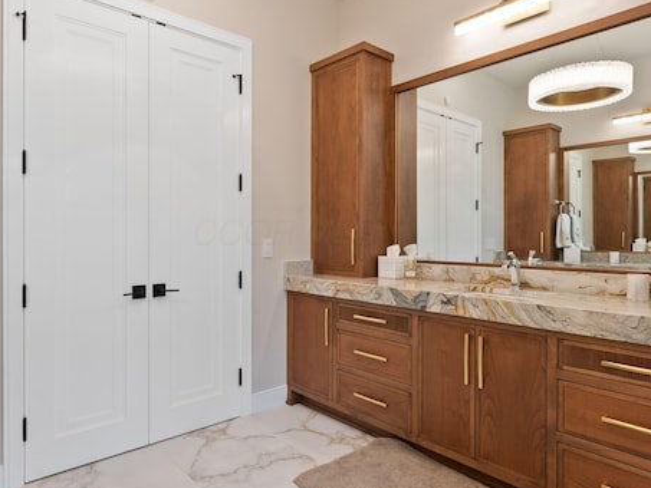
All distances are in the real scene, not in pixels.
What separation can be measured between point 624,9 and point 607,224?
103 centimetres

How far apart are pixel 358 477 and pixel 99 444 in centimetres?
133

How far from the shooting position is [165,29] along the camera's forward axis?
250 cm

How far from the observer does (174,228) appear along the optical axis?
2.57 m

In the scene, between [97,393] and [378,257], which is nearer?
[97,393]

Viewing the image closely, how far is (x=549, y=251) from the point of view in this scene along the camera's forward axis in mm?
2568

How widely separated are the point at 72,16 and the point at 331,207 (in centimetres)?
192

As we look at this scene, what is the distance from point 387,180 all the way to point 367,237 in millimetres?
449

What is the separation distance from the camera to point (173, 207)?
256 centimetres

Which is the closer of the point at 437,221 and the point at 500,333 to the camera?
the point at 500,333

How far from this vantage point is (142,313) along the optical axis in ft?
8.04

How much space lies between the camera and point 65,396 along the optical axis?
2172mm

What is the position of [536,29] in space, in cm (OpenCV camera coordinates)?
(114, -117, 256)

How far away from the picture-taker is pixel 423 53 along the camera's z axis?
10.0 ft

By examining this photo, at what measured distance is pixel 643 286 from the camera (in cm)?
216

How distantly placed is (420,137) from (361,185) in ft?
1.74

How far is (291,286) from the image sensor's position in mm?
3129

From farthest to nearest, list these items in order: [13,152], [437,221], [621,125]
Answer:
[437,221], [621,125], [13,152]

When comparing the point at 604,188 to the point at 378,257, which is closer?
the point at 604,188

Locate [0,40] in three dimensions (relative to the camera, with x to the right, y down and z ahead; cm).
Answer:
(-149, -93, 193)

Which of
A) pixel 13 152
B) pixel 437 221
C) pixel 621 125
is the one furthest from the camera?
pixel 437 221

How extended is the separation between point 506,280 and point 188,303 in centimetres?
183

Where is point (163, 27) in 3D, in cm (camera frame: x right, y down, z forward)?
(-93, -124, 249)
